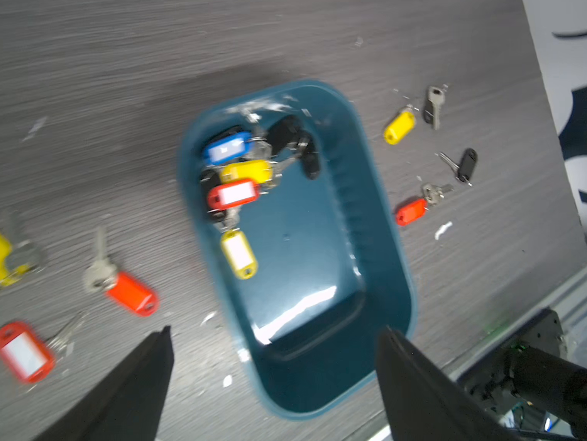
### Operator question: is the red tag @ (24, 353) on the right of the gripper?
No.

### What horizontal-and-vertical displacement aligns the gripper with the small yellow-tagged key @ (256, 169)?
1 cm left, then 0 cm up.

### Vertically, in the tool's frame, how far is it from the tool tip's line to the red tag @ (24, 353)?
10 cm down.

### Robot, how far forward along the gripper's axis is the small yellow-tagged key @ (256, 169) from your fingertips?
17 cm.

